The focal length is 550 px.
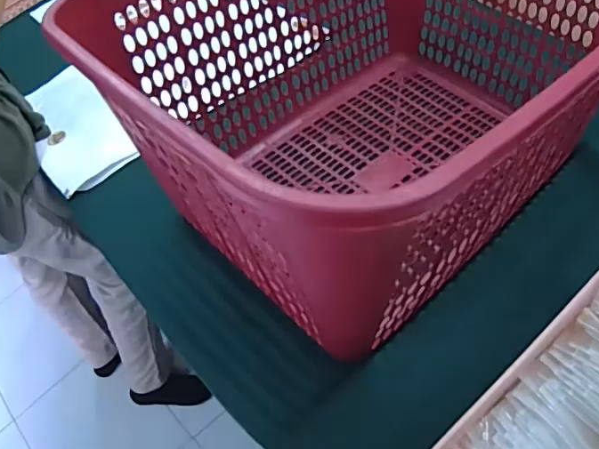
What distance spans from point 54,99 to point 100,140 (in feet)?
0.551

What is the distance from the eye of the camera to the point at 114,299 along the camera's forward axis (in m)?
1.118

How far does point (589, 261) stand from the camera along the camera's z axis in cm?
51.9

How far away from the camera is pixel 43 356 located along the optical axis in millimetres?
1470

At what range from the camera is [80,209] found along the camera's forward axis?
0.719m

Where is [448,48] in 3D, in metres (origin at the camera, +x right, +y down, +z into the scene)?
(0.220, -0.270, 0.774)

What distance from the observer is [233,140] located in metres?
0.715

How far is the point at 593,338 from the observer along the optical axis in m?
0.446

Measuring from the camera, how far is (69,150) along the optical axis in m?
0.785

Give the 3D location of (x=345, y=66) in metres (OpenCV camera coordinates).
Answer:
(0.066, -0.233, 0.781)

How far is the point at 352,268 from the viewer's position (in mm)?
354

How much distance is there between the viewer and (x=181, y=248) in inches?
24.65

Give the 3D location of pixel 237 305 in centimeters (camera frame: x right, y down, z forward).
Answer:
(-6.6, 8.6, 57.6)
